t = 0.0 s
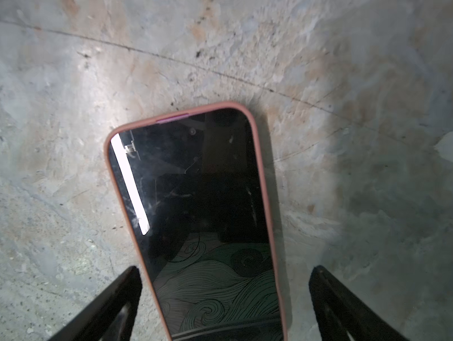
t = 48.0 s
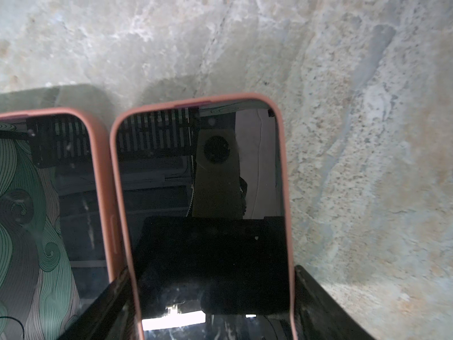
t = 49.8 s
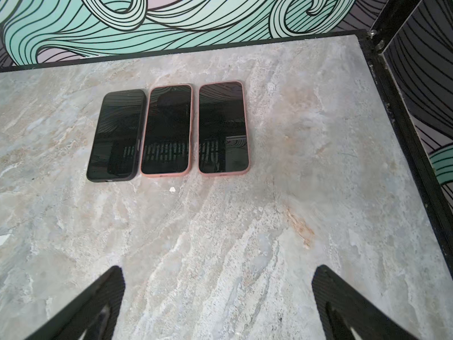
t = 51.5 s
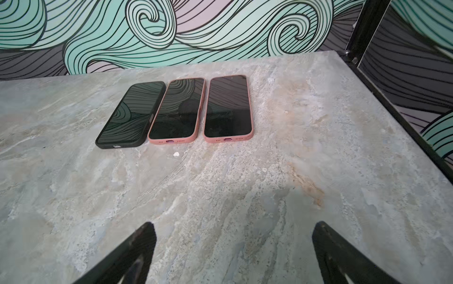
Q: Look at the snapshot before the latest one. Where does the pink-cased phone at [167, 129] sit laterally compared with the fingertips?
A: The horizontal offset in the image from the tool tip to the pink-cased phone at [167, 129] is 72mm left.
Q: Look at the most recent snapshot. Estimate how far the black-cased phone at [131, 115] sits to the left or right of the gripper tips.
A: Laterally, the black-cased phone at [131, 115] lies away from the gripper tips by 166mm left.
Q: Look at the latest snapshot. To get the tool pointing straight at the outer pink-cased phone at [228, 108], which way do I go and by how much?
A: Lining the jaws up with the outer pink-cased phone at [228, 108] requires a translation of 3mm left and 13mm up.
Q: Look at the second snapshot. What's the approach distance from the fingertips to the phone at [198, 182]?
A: In the gripper's forward direction, the gap from the tips to the phone at [198, 182] measures 9mm.
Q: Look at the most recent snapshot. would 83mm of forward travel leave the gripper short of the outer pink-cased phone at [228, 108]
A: yep
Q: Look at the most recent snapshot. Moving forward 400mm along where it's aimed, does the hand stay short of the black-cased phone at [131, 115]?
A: nope
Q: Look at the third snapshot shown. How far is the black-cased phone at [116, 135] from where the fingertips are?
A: Straight-line range from the fingertips to the black-cased phone at [116, 135]: 275mm.
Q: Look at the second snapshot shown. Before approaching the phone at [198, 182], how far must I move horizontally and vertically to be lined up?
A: In the plane normal to the approach direction, the tool must move to align with the phone at [198, 182] by 5mm left and 45mm up.
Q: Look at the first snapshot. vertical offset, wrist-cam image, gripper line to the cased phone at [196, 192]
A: The up/down move of the end effector in its own frame that lines it up with the cased phone at [196, 192] is 33mm up.
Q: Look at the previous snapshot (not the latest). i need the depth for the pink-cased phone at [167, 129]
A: The pink-cased phone at [167, 129] is at a depth of 292mm.
